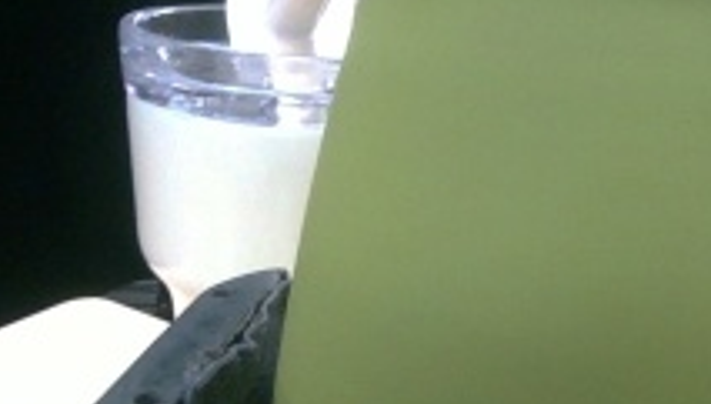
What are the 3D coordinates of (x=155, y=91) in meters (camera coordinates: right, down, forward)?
(-0.047, -0.026, 0.187)

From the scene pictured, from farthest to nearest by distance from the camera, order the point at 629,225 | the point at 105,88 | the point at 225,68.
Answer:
the point at 105,88
the point at 225,68
the point at 629,225

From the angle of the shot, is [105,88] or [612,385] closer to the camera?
[612,385]

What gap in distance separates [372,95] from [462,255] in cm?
1.8

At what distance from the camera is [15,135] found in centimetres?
132.6

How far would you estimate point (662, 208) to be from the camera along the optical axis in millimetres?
58

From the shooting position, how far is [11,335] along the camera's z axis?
0.549 m

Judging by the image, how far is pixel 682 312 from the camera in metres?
0.058

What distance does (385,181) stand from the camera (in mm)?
67

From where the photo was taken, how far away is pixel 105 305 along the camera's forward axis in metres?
0.596

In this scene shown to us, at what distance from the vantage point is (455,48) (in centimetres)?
6.4

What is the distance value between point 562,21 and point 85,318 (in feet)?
1.873

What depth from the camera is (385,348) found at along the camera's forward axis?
0.217ft

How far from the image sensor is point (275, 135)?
18.2cm

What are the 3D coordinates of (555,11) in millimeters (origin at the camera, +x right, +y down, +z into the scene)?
(17, -16, 60)

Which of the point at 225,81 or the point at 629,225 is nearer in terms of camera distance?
the point at 629,225

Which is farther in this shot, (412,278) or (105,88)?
(105,88)

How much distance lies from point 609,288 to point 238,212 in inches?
5.50

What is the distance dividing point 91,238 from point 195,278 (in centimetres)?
136.0

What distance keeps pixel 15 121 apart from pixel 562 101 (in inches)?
54.84

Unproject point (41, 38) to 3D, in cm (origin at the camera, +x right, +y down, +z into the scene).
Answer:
(-52.1, -27.2, 133.9)

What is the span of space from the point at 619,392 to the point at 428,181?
0.081ft

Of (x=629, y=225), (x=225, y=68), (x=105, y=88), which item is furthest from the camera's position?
(x=105, y=88)
